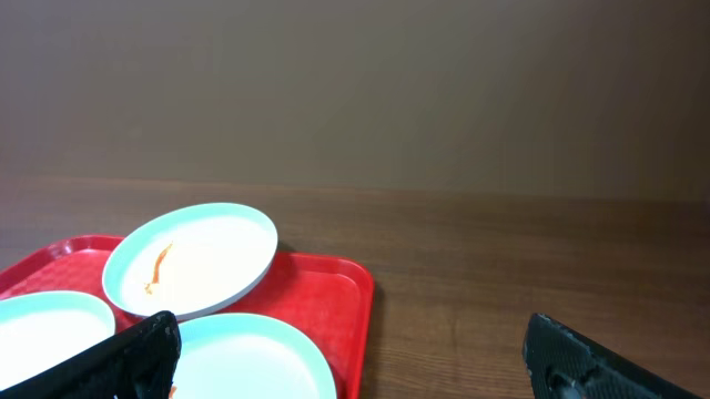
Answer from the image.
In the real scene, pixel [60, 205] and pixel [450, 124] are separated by 25 inches, point to point.
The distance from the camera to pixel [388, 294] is 15 inches.
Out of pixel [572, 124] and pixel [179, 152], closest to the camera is pixel [572, 124].
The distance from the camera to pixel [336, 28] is 20 inches.
